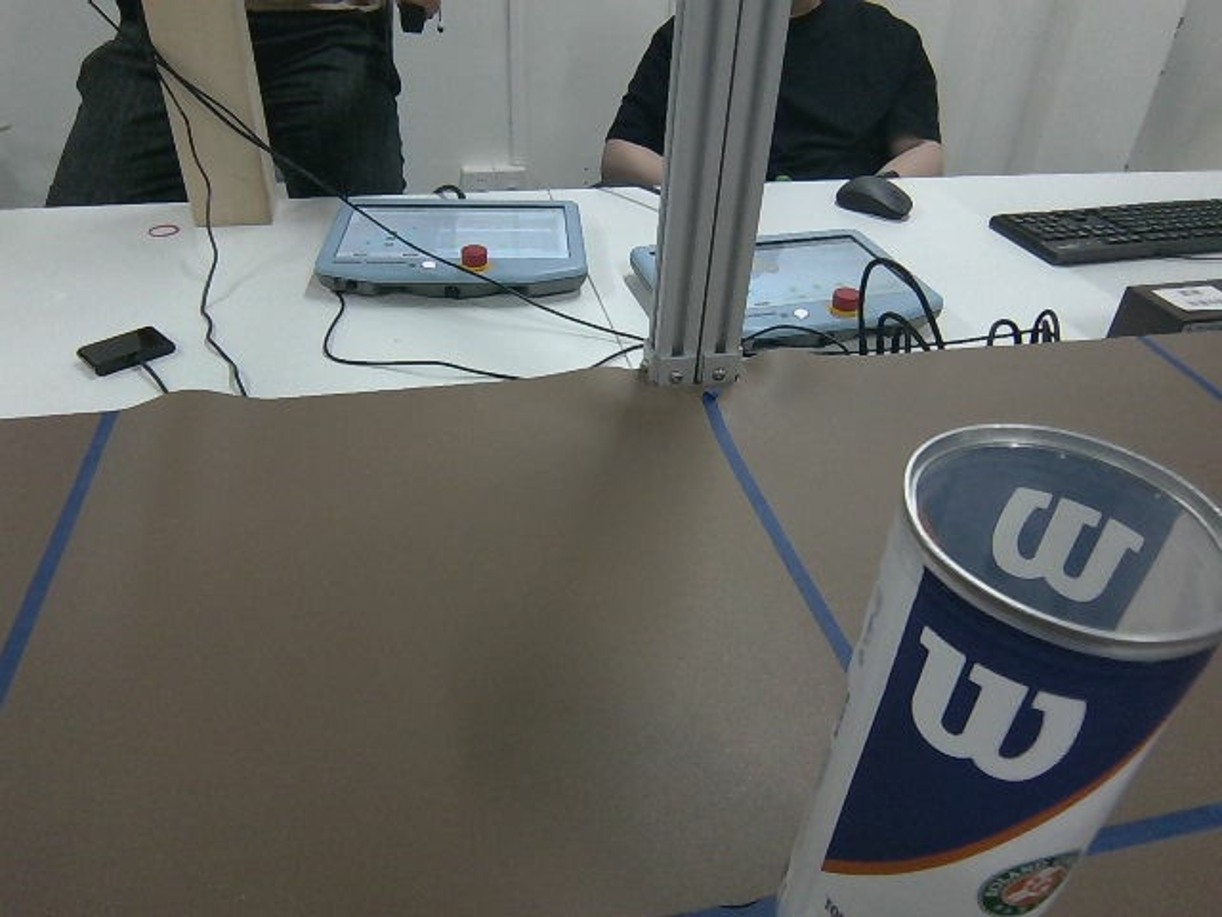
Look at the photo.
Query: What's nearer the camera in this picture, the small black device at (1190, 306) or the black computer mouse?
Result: Looks like the small black device.
